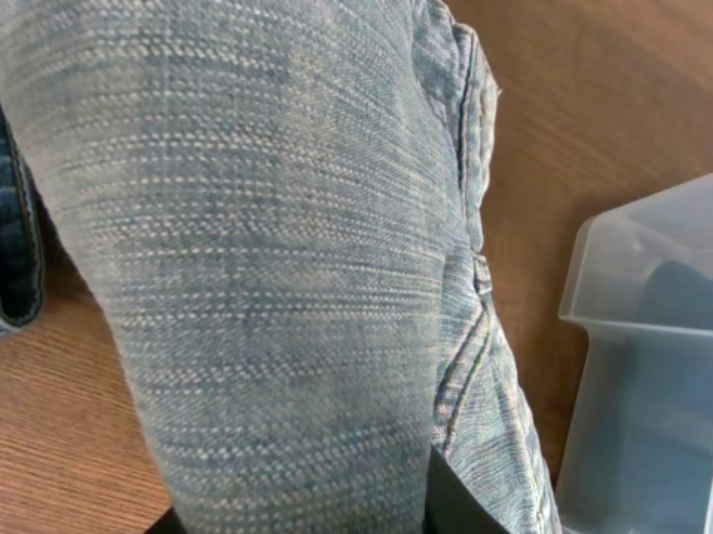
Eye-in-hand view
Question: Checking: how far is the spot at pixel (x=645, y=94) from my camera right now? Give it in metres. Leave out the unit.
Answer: 0.318

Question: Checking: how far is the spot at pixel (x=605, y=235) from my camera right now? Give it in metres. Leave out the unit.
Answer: 0.272

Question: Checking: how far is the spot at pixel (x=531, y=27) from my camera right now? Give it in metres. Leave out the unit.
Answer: 0.292

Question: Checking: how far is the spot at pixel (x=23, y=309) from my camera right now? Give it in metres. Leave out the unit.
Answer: 0.151

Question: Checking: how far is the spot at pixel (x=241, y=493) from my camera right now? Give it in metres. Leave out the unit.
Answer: 0.060

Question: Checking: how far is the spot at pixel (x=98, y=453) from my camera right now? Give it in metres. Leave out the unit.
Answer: 0.193

